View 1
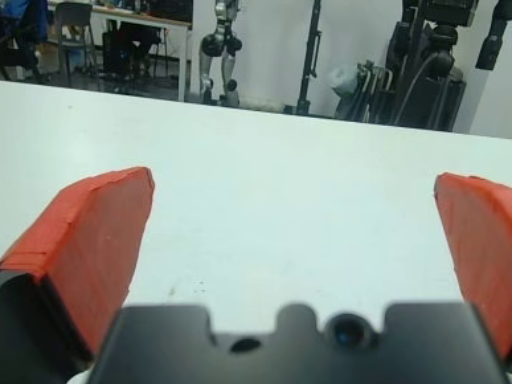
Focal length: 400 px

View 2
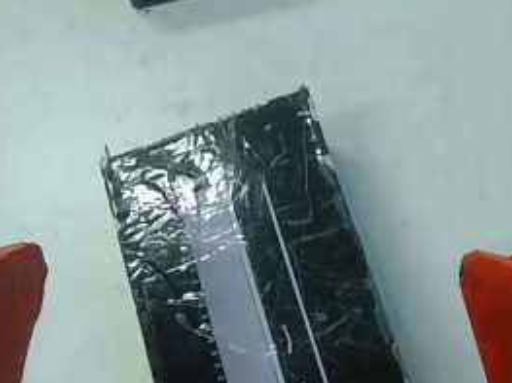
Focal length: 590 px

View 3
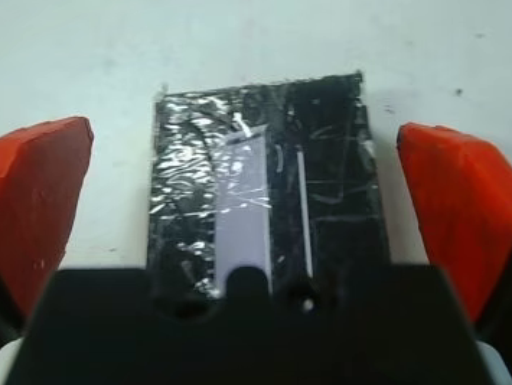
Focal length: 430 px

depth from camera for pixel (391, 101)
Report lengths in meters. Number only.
0.12
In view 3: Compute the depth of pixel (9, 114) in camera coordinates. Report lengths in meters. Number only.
0.14
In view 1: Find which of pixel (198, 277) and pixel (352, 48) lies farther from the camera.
pixel (352, 48)
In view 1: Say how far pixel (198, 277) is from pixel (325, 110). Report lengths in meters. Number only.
2.67
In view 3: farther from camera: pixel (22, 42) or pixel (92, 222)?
pixel (22, 42)
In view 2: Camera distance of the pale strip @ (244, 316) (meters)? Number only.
0.13
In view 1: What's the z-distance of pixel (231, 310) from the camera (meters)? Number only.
0.22
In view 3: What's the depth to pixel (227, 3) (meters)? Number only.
0.14
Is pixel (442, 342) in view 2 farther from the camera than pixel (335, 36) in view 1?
no
